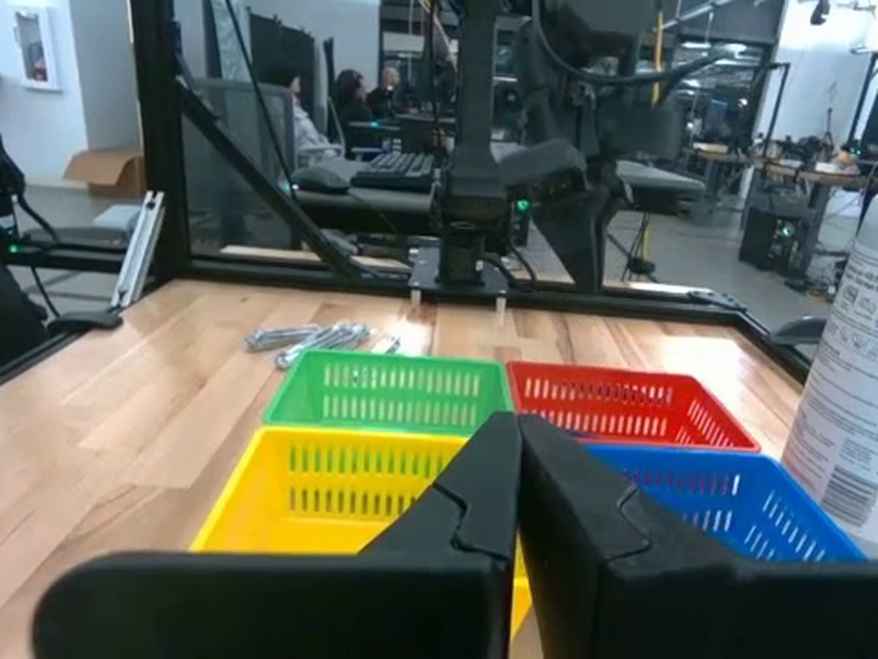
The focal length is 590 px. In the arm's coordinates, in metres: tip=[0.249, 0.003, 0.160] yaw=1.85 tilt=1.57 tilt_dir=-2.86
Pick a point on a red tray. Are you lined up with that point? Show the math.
Red tray: pixel (622, 405)
Spot straight below the gripper: below the picture
Gap right in the picture ≈ 0.124 m
Gap up in the picture ≈ 0.320 m
Picture right, in the arm's axes = (cos(yaw), sin(yaw)) = (cos(1.85), sin(1.85)) = (-0.276, 0.961)
Picture up, in the arm's axes = (-sin(yaw), cos(yaw)) = (-0.961, -0.276)
Move = gap right × picture right + gap up × picture up = 0.124 × (-0.276, 0.961) + 0.320 × (-0.961, -0.276) = (-0.342, 0.031) m
Target = tip + move = (0.249, 0.003) + (-0.342, 0.031) = (-0.093, 0.034) m
Length of the move = √((-0.342)² + 0.031²) = 0.343 m
Lined up (within 0.02 m)? 0.343 ≥ 0.02, so no
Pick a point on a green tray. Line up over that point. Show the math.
Green tray: pixel (346, 390)
Spot straight below the gripper: below the picture
Gap right in the picture ≈ -0.089 m
Gap up in the picture ≈ 0.309 m
Picture right, in the arm's axes = (cos(yaw), sin(yaw)) = (cos(1.85), sin(1.85)) = (-0.276, 0.961)
Picture up, in the arm's axes = (-sin(yaw), cos(yaw)) = (-0.961, -0.276)
Move = gap right × picture right + gap up × picture up = -0.089 × (-0.276, 0.961) + 0.309 × (-0.961, -0.276) = (-0.272, -0.171) m
Target = tip + move = (0.249, 0.003) + (-0.272, -0.171) = (-0.023, -0.168) m
Length of the move = √((-0.272)² + (-0.171)²) = 0.321 m
Already lined up (within 0.02 m)? 0.321 ≥ 0.02, so no
